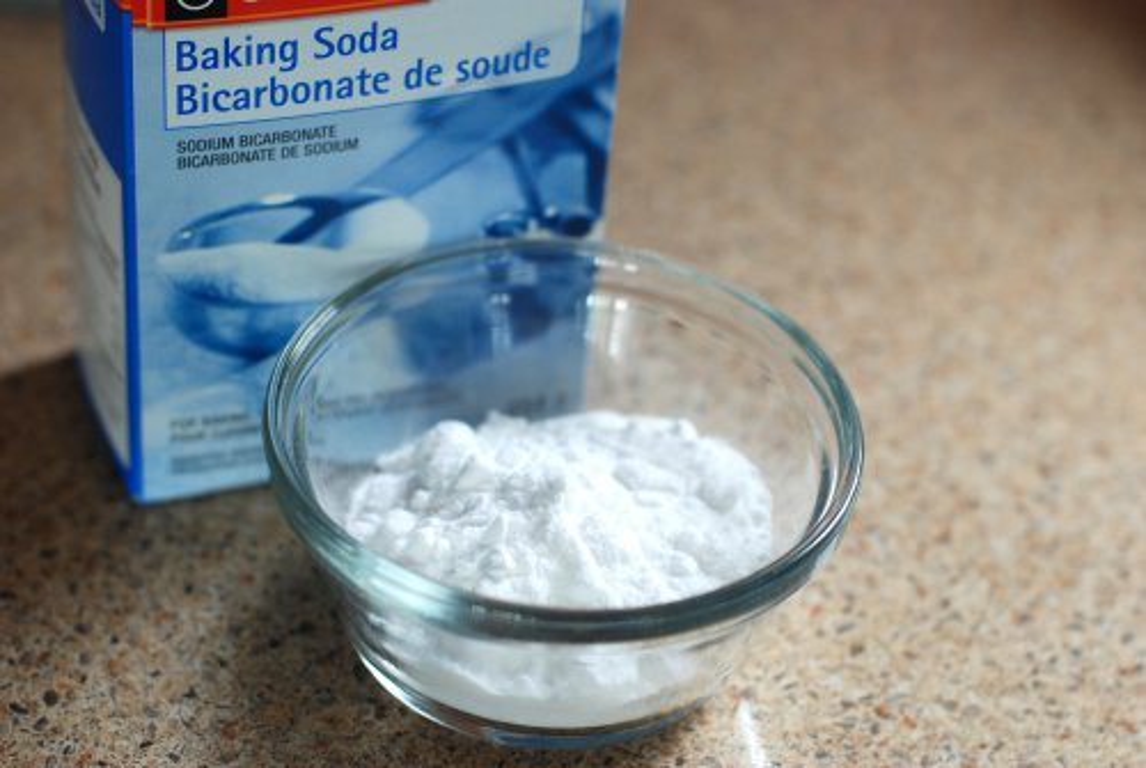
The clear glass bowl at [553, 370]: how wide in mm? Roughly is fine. 88 mm
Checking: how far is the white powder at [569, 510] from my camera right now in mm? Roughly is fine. 406 mm
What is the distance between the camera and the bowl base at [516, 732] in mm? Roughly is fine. 405 mm
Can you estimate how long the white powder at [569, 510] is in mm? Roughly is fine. 68 mm
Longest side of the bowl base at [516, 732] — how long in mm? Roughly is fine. 50 mm
